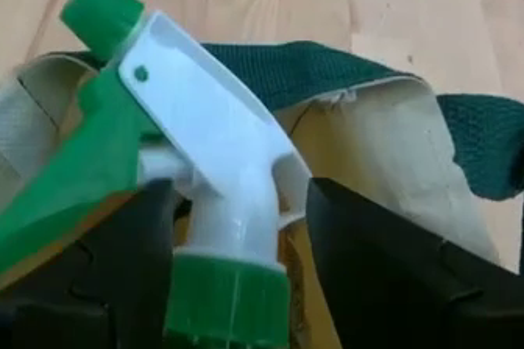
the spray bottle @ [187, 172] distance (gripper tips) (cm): 1.2
